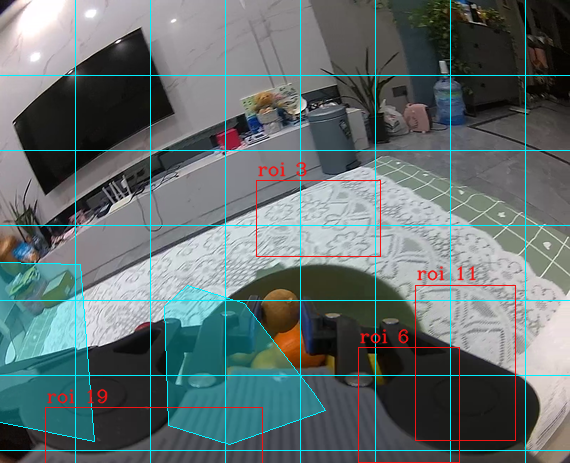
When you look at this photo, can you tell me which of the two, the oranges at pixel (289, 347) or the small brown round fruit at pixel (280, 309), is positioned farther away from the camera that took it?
The oranges
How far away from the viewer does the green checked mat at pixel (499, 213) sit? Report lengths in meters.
0.33 metres
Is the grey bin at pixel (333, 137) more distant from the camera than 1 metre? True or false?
True
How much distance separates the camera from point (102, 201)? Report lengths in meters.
1.70 metres
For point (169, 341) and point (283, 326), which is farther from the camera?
Point (283, 326)
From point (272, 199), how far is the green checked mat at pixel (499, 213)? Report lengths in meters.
1.37 metres
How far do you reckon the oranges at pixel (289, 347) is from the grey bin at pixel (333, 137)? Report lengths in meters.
1.49 metres
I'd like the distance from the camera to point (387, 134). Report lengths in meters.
1.82 metres
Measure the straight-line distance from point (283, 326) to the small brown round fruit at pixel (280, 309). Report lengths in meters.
0.01 metres
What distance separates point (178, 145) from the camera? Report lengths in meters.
1.76 metres
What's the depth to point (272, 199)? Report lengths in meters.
1.62 metres
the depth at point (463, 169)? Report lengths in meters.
1.22 metres
